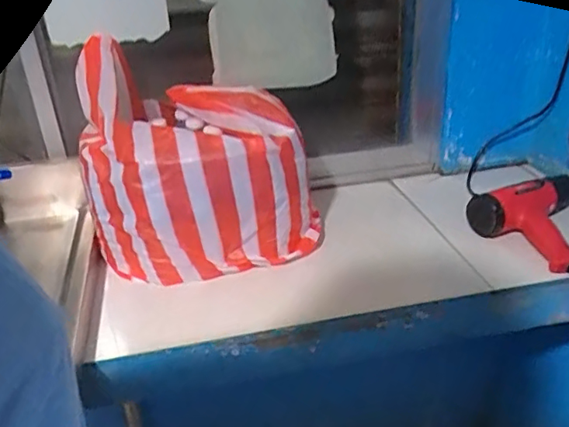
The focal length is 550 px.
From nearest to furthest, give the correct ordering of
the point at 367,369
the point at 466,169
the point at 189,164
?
1. the point at 189,164
2. the point at 367,369
3. the point at 466,169

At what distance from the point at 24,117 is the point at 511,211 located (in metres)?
0.912

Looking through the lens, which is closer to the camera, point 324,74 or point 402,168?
point 324,74

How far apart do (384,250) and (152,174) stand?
504mm

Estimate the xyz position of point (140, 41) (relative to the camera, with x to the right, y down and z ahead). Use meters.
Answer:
(-0.257, -0.308, 0.990)

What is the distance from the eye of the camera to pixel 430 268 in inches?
38.41

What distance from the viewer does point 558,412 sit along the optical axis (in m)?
1.213

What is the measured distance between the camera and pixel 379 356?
888 mm

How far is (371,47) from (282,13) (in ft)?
1.152

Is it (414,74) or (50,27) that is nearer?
(50,27)

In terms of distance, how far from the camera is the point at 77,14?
96.9 centimetres

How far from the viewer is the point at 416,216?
107.5cm

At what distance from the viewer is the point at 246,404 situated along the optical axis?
1026 millimetres

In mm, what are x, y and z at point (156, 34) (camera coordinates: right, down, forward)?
(-230, -321, 993)

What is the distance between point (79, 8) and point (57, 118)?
0.659 feet

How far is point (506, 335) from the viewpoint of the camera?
2.893 feet

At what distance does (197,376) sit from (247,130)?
389 mm

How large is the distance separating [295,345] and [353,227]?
1.333 feet

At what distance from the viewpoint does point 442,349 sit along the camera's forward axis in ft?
2.895

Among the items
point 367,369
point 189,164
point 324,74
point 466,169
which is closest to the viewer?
point 189,164

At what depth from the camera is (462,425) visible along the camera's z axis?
1.478m

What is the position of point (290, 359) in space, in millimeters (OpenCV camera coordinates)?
(9, 218, 827)

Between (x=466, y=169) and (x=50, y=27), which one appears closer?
(x=50, y=27)
